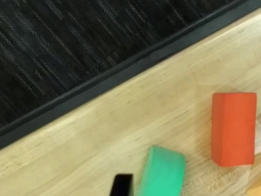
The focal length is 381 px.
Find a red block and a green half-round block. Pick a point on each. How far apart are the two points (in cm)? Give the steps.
Red block: at (234, 129), depth: about 38.6 cm
Green half-round block: at (162, 184), depth: about 38.1 cm
Offset in the image plane: about 9.1 cm
Depth offset = 38.6 - 38.1 = 0.5 cm
Distance = sqrt(offset in the image plane^2 + depth offset^2) = sqrt(9.1^2 + 0.5^2) = 9.1 cm
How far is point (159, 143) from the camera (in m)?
0.416
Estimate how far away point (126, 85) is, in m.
0.399
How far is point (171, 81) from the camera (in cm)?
40.6
